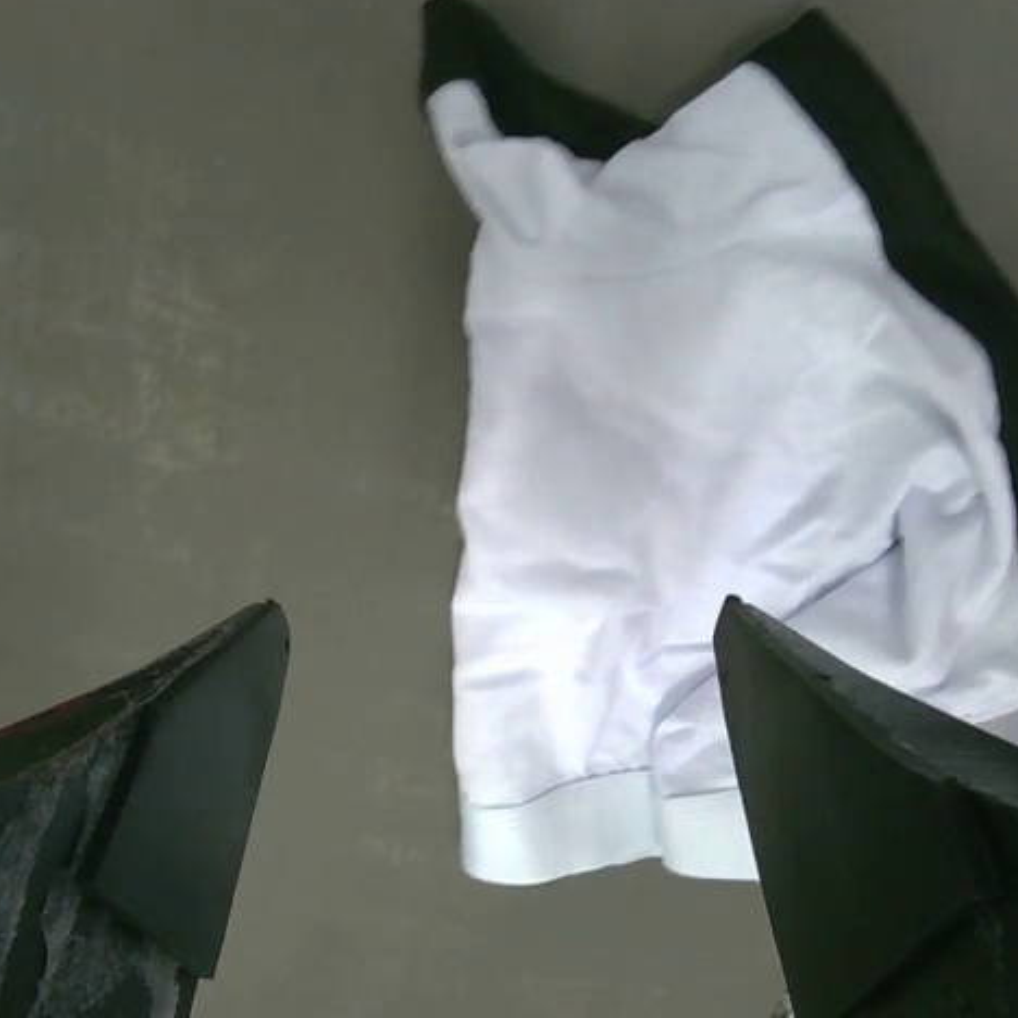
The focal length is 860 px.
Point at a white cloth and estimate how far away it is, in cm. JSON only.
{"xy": [723, 407], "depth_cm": 20.6}
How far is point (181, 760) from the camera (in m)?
0.098
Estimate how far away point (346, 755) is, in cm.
25.3
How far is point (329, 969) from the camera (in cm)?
28.7
